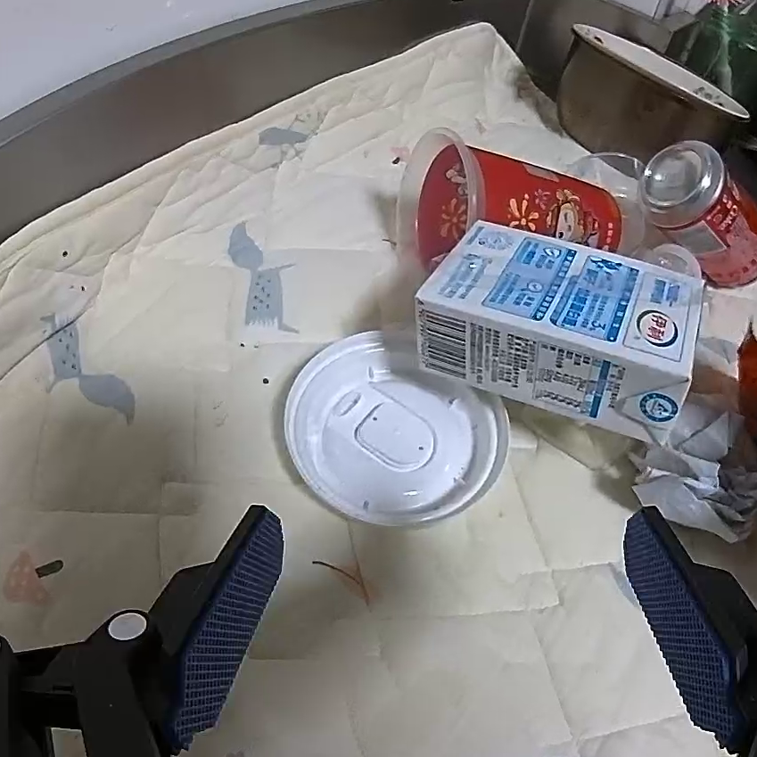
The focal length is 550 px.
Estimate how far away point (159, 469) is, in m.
0.210
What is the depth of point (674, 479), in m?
0.222
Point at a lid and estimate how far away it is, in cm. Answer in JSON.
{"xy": [396, 443], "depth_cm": 24.5}
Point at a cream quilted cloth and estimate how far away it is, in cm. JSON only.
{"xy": [456, 750], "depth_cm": 16.9}
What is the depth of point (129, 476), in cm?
20.4
